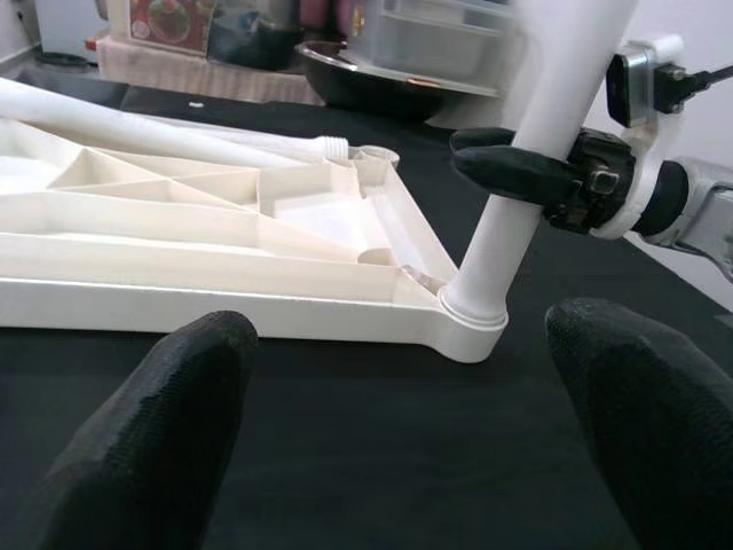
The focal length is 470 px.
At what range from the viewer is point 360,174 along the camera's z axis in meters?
0.534

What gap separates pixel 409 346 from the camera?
0.338 m

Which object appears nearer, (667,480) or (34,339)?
(667,480)

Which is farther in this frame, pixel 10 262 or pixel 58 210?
pixel 58 210

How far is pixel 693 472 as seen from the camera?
61 mm

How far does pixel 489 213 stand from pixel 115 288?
0.229 metres

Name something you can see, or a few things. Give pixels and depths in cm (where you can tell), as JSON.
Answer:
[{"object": "socket", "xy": [469, 325], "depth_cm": 31.1}, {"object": "dark bowl", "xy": [367, 80]}]

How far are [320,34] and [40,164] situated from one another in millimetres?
765

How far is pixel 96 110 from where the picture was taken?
1.508 ft

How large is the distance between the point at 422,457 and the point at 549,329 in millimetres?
187

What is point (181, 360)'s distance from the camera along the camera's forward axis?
73 mm

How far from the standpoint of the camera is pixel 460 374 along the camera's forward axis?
1.064 feet

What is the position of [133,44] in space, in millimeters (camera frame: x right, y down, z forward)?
(-487, -460, 941)

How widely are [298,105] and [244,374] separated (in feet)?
2.582

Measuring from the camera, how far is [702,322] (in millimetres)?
479

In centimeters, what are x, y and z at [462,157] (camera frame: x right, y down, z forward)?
(4.8, -6.1, 25.2)

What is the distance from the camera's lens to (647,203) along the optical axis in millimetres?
258

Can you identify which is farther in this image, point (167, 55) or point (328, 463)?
point (167, 55)
